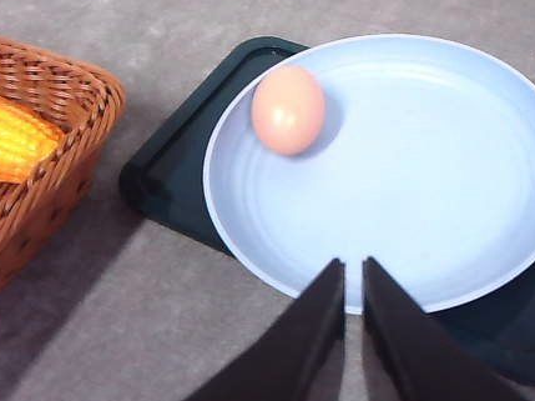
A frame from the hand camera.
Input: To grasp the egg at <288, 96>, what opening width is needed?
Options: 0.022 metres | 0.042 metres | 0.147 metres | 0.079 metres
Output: 0.042 metres
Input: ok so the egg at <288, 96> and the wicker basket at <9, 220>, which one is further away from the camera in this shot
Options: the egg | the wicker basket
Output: the egg
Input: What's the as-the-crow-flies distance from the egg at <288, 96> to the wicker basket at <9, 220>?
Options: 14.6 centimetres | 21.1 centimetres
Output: 14.6 centimetres
